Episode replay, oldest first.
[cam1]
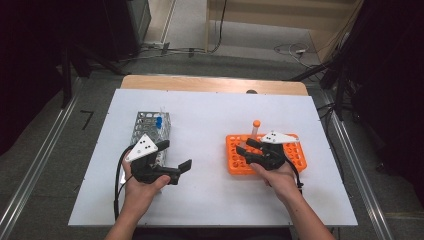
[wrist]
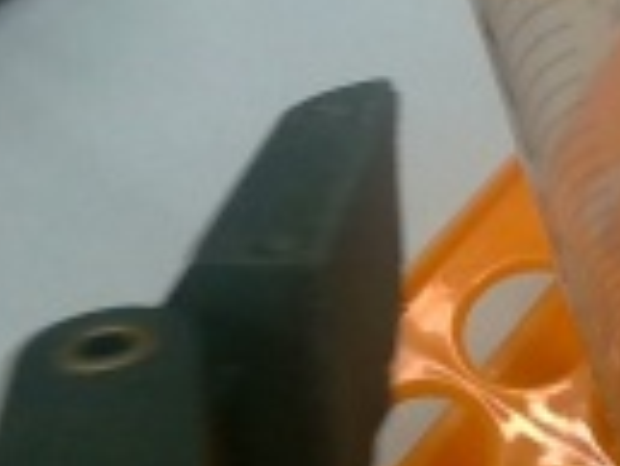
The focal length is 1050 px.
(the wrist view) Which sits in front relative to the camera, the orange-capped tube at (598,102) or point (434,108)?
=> the orange-capped tube at (598,102)
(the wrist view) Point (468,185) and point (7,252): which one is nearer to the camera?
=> point (468,185)
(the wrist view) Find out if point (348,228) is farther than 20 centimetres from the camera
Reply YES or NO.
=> NO
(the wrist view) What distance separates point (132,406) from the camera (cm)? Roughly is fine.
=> approximately 7 centimetres
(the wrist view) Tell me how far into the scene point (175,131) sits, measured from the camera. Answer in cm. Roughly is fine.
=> approximately 26 centimetres
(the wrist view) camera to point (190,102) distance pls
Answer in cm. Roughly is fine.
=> approximately 26 centimetres
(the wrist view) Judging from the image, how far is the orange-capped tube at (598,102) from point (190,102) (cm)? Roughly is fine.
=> approximately 19 centimetres
